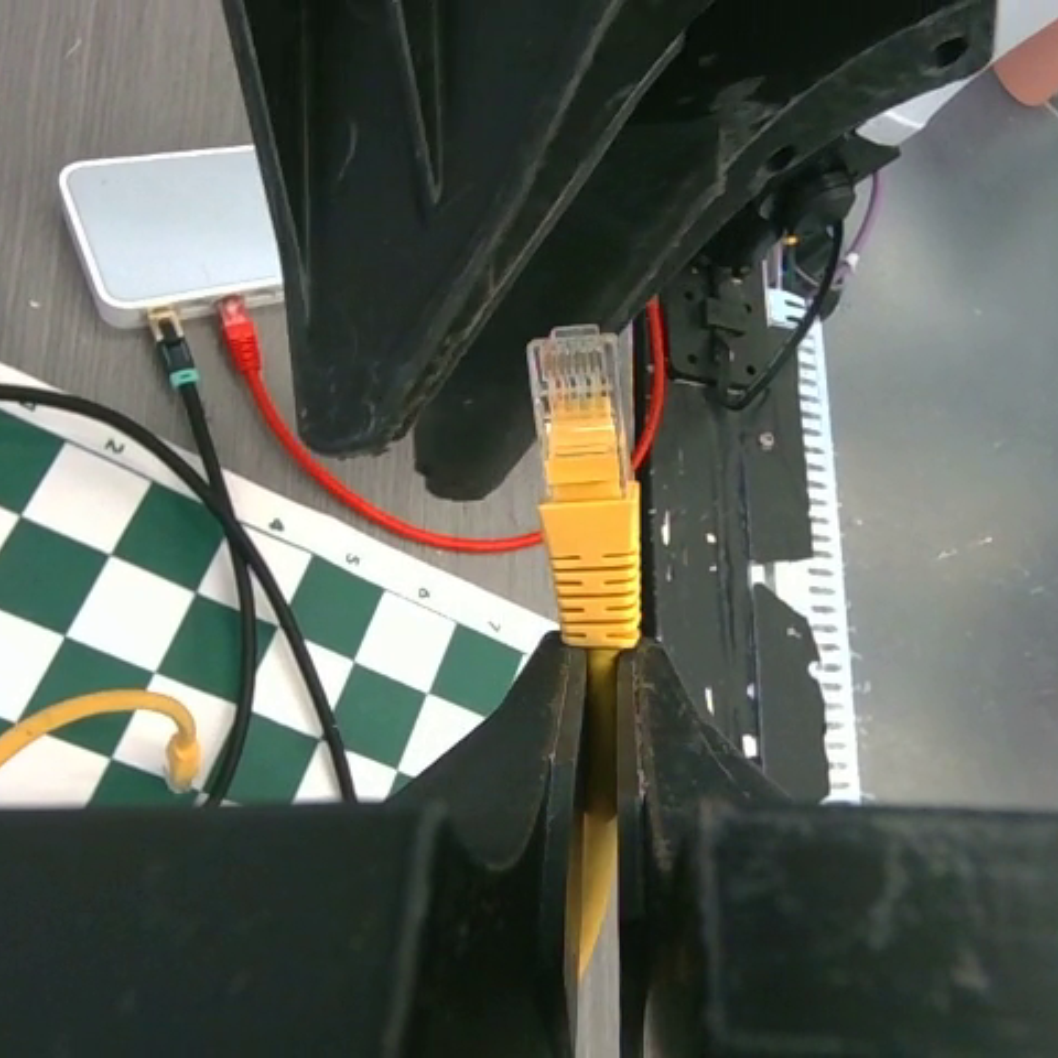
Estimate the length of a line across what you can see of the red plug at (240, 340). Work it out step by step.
Actual size: about 3.7 cm
Edge pixels: (230, 296), (249, 373)
Size in the image = sqrt((249 - 230)^2 + (373 - 296)^2) = 79 px
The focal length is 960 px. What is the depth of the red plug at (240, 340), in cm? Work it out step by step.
Distance from the camera = focal length * actual size / size in the image = 960 * 3.7 / 79 = 45.0 cm
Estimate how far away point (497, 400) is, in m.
0.160
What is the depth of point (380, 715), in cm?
43.1
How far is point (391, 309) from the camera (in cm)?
13.1
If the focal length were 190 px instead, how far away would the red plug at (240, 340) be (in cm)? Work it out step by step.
Distance from the camera = focal length * actual size / size in the image = 190 * 3.7 / 79 = 8.9 cm
